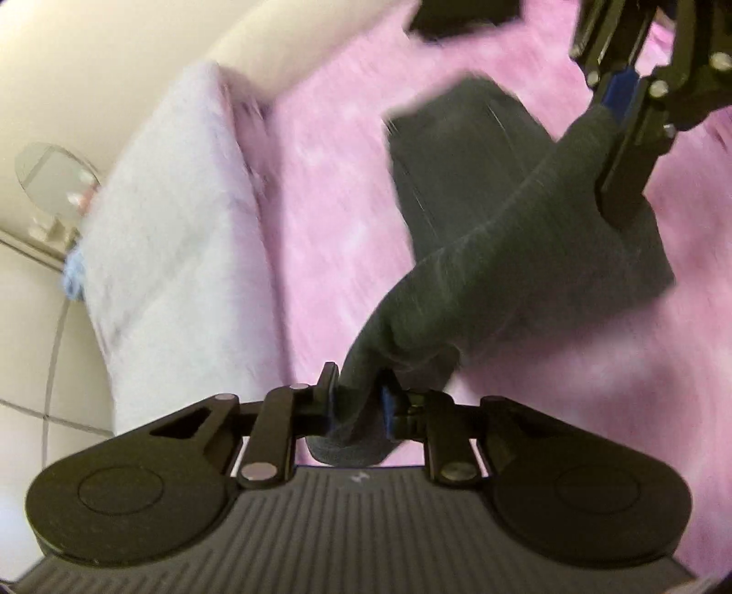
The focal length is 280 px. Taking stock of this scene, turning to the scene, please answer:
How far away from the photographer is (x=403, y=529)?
1.69 inches

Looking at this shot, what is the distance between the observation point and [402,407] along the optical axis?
97mm

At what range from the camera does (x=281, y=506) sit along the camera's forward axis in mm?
48

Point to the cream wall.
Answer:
[91, 69]

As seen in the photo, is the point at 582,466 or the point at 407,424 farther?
the point at 407,424

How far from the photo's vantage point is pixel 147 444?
5.5 cm

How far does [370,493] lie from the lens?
0.053m

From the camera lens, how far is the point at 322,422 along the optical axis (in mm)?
95

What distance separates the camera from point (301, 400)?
3.88 inches

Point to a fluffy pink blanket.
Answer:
(329, 183)

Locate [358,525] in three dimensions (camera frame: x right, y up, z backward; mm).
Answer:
(-1, -45, -44)

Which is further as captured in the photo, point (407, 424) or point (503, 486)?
point (407, 424)

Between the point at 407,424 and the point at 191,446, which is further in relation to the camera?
the point at 407,424

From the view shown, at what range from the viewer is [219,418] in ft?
0.250

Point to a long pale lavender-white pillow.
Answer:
(174, 220)

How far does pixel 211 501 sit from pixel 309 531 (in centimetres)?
2.3

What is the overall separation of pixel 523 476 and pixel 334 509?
4.4cm

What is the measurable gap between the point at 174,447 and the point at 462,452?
0.077 m

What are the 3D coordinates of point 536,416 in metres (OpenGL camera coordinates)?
(0.056, -0.038, -0.075)

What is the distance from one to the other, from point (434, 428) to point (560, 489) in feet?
0.134
